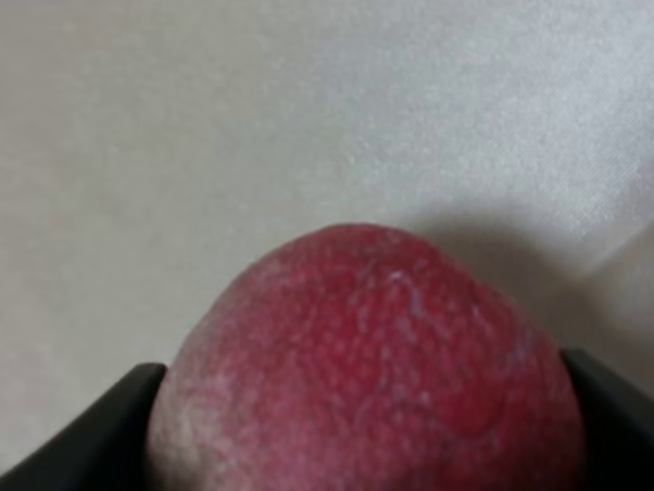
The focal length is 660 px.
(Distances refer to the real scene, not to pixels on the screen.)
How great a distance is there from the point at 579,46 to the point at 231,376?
4.54 inches

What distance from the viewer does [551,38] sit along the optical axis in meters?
0.153

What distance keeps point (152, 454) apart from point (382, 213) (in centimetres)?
8.3

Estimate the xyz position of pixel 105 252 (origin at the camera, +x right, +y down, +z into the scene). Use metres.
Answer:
(-0.055, 0.002, 0.166)

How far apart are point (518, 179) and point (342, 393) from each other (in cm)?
9.0

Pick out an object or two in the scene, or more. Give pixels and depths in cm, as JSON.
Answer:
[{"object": "peach", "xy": [369, 373], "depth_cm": 8.0}]

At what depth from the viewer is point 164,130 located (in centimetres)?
16.5

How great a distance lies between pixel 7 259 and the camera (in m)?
0.168

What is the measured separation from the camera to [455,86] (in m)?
0.154

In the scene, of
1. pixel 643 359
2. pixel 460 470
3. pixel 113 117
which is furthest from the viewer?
pixel 113 117

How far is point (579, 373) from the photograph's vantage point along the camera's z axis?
10.0 centimetres

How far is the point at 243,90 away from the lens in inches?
6.40

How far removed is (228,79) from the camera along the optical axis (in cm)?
16.3

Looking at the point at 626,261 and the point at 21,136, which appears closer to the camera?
the point at 626,261

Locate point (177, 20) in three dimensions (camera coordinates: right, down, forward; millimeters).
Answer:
(-38, -57, 167)

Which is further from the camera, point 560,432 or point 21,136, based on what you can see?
point 21,136

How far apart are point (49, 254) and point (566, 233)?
0.410 ft

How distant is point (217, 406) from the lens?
0.272 ft
